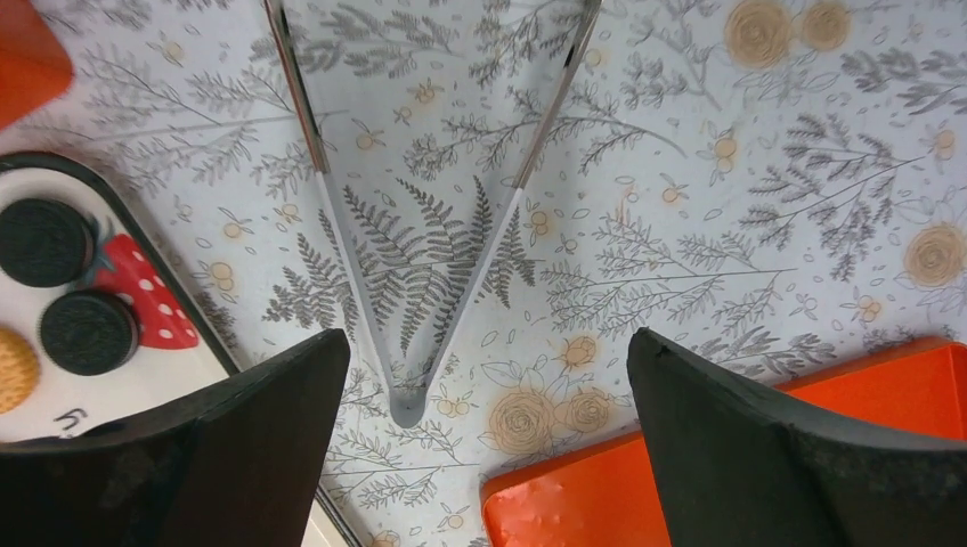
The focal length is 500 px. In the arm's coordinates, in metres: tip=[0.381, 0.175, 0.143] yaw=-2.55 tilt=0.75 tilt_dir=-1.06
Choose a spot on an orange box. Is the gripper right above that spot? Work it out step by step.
Orange box: at (578, 500)
Going straight down, the gripper lands at: (471, 280)
Gap right in the picture ≈ 0.066 m
Gap up in the picture ≈ -0.141 m
Picture right, in the arm's axes = (cos(yaw), sin(yaw)) = (cos(-2.55), sin(-2.55)) = (-0.830, -0.558)
Picture up, in the arm's axes = (-sin(yaw), cos(yaw)) = (0.558, -0.830)
Move = gap right * picture right + gap up * picture up = 0.066 * (-0.830, -0.558) + (-0.141) * (0.558, -0.830) = (-0.133, 0.080) m
Goal = tip + move = (0.381, 0.175) + (-0.133, 0.080) = (0.248, 0.255) m
Length of the move = sqrt((-0.133)^2 + 0.080^2) = 0.155 m
Lined up (within 0.02 m)? 0.155 >= 0.02, so no
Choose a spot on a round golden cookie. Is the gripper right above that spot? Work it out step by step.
Round golden cookie: at (18, 358)
Going straight down, the gripper lands at: (471, 280)
Gap right in the picture ≈ -0.243 m
Gap up in the picture ≈ -0.035 m
Picture right, in the arm's axes = (cos(yaw), sin(yaw)) = (cos(-2.55), sin(-2.55)) = (-0.830, -0.558)
Picture up, in the arm's axes = (-sin(yaw), cos(yaw)) = (0.558, -0.830)
Move = gap right * picture right + gap up * picture up = -0.243 * (-0.830, -0.558) + (-0.035) * (0.558, -0.830) = (0.182, 0.165) m
Goal = tip + move = (0.381, 0.175) + (0.182, 0.165) = (0.563, 0.340) m
Length of the move = sqrt(0.182^2 + 0.165^2) = 0.246 m
Lined up (within 0.02 m)? 0.246 >= 0.02, so no
